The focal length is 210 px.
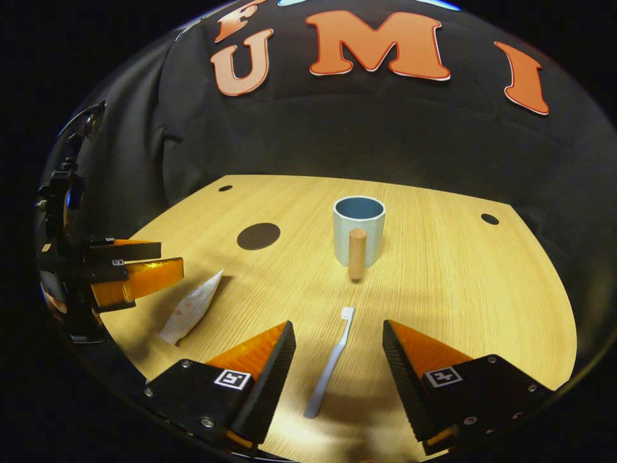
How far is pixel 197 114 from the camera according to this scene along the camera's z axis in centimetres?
56.1

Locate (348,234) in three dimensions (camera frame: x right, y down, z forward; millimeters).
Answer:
(51, 4, 262)

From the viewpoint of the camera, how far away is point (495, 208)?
38.2 centimetres

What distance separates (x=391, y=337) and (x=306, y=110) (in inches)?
23.01

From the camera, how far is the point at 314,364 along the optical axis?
0.179 m

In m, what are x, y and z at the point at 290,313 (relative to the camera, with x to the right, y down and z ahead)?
(-0.025, 0.117, 0.242)

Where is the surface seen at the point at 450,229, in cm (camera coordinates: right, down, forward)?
(28.1, -0.7, 33.9)

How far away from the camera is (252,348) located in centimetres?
10.2

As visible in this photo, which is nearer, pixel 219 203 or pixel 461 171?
pixel 461 171

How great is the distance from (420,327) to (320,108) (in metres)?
0.576

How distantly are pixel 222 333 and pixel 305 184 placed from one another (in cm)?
48.2

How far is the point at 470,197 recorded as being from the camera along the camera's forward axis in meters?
0.440

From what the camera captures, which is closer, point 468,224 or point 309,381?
point 309,381

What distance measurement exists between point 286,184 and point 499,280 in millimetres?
589

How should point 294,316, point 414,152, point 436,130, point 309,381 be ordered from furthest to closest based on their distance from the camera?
point 414,152 → point 436,130 → point 294,316 → point 309,381

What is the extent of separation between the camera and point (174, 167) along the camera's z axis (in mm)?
642

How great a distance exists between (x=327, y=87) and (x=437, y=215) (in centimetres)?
44.8

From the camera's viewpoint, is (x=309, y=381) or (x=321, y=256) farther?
(x=321, y=256)

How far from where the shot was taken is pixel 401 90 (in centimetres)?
33.4

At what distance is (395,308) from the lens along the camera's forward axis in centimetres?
22.5

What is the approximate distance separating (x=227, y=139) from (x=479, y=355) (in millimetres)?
895

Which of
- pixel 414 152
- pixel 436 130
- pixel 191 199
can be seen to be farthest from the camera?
pixel 191 199

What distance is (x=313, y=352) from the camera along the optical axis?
192 millimetres
